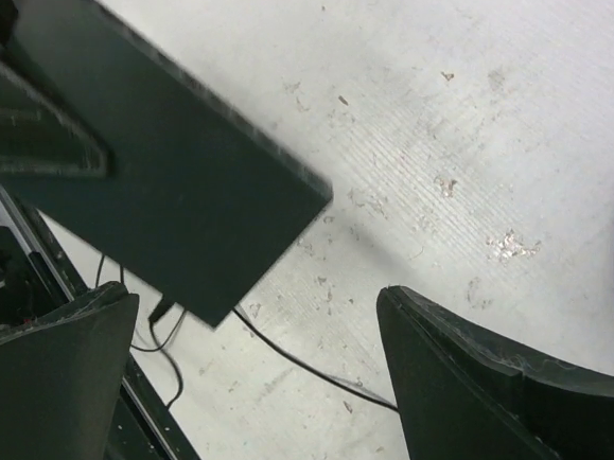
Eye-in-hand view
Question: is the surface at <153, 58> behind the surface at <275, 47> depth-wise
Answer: no

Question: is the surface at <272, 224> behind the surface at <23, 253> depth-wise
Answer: no

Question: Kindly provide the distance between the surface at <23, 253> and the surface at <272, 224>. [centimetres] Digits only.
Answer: 47.7

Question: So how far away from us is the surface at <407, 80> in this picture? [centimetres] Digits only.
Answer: 41.8

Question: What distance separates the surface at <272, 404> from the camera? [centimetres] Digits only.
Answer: 43.1

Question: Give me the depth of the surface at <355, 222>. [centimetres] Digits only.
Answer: 42.1

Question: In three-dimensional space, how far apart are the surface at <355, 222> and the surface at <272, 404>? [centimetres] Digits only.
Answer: 18.8

